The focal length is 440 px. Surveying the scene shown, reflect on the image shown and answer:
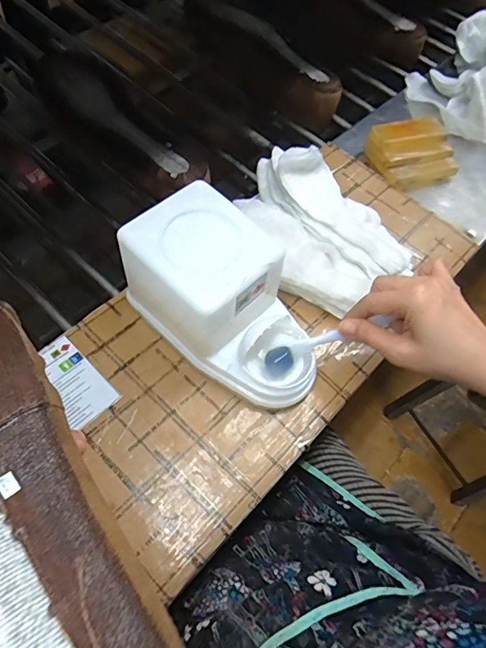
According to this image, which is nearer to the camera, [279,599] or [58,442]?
[58,442]

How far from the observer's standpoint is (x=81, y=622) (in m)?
0.122

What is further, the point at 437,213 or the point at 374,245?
the point at 437,213

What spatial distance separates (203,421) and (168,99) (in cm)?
57.9

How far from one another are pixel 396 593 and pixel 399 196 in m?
0.435

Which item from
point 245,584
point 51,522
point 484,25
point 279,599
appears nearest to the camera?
point 51,522

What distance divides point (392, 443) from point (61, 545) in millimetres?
1210

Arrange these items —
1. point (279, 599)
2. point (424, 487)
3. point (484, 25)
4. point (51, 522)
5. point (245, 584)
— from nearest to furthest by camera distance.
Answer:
point (51, 522) < point (279, 599) < point (245, 584) < point (484, 25) < point (424, 487)

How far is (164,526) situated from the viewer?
0.348 meters

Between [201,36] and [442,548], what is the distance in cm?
78.8

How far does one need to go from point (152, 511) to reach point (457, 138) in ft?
2.036

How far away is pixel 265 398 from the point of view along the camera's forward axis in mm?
388

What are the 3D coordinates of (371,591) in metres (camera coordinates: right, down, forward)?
(0.101, 0.211, 0.344)

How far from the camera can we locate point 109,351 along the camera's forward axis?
1.368ft

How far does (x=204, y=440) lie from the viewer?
0.385 metres

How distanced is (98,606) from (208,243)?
27.5 centimetres

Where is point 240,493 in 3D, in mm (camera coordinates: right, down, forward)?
(-2, 141, 366)

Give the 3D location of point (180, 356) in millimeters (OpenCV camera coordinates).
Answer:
(-58, 30, 416)

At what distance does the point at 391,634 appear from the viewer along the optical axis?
0.212 meters

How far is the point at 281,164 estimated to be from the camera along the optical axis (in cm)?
48.3

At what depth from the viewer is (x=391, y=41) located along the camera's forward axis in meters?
0.775

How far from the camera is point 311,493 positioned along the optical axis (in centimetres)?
47.2

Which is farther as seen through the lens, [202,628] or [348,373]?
[348,373]
